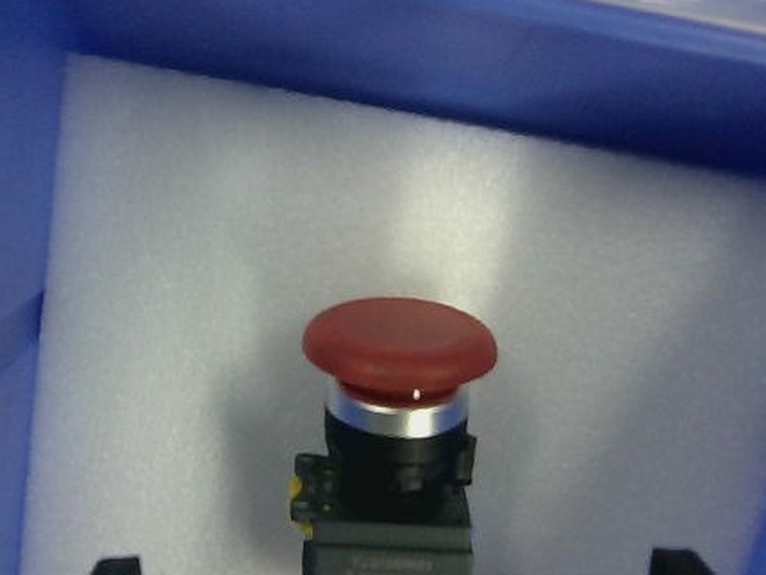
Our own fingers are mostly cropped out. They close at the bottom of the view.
What move do the gripper fingers need, in their own frame, to reach the red-capped button? Answer in millimeters. Travel 0mm to the right, 42mm up and 6mm forward.
